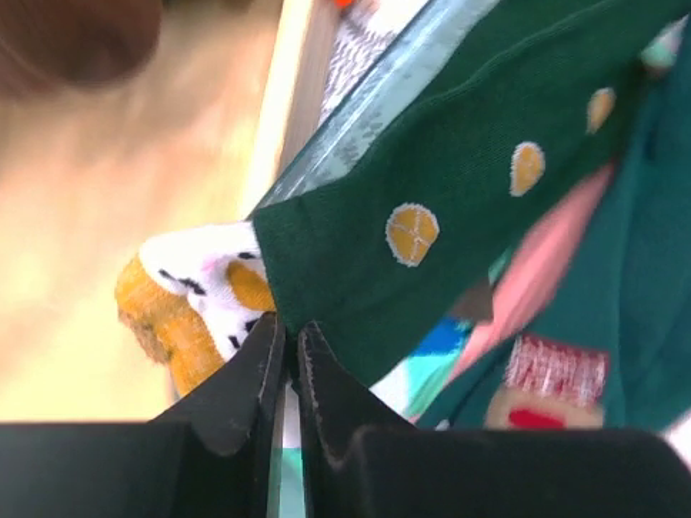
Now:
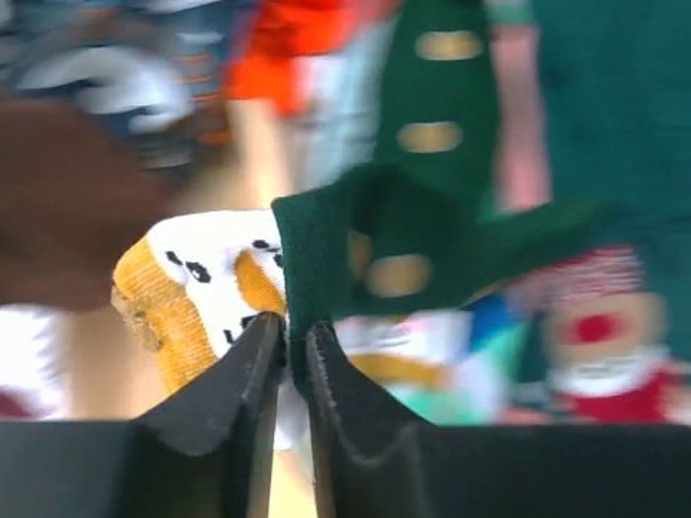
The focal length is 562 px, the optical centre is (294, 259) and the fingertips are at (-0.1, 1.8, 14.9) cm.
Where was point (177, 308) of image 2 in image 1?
[182, 318]
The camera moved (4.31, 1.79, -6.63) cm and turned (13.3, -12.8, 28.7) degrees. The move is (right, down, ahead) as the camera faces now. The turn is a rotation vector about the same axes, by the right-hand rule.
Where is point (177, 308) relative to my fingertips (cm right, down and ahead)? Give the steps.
In image 1: (182, 318)
Lens distortion: small
Corrected for the turn = (182, 318) rotated by (-13.3, 12.8, -28.7) degrees = (379, 467)
Parallax in x = 379 - 177 = 202 px
Pixels from centre = 379 - 294 = 85 px
Depth = (focal length * move right - pixels from centre * move ahead) / parallax = (562 * 4.31 - 85 * (-6.63)) / 202 = (2422.22 - (-563.55)) / 202 = 2985.77 / 202 = 14.8 cm
Right of the camera = (x - centre x) * depth / focal length = (177 - 294) * 14.8 / 562 = -3.1 cm
Down from the camera = (y - centre y) * depth / focal length = (308 - 259) * 14.8 / 562 = 1.3 cm
Offset = (right, down, depth) - fingertips = (-3.1, 1.3, 14.8) - (-0.1, 1.8, 14.9) = (-3.0, -0.5, -0.1) cm
Between the fingers? maybe
